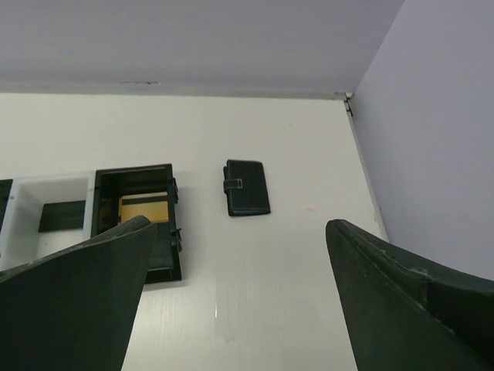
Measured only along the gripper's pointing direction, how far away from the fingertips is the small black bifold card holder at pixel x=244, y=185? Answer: 27.7 cm.
